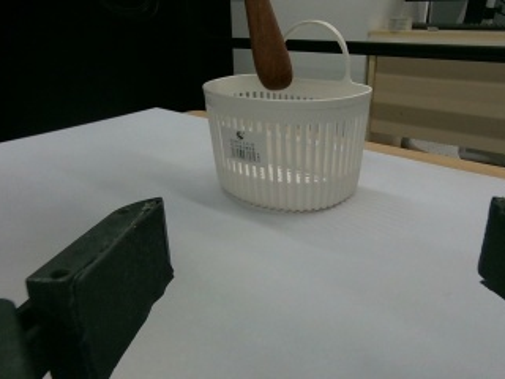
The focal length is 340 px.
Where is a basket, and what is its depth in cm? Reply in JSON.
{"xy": [289, 131], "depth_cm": 27.6}
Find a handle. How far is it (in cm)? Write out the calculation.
Location: (270, 57)
Edges: (251, 47), (283, 40)
Size in the image = sqrt((283 - 251)^2 + (47 - 40)^2) = 33 px
True size: about 2.6 cm
Distance from the camera = focal length * true size / size in the image = 340 * 2.6 / 33 = 26.8 cm
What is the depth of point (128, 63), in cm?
117.8
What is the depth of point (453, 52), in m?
0.998
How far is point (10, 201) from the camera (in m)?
0.327
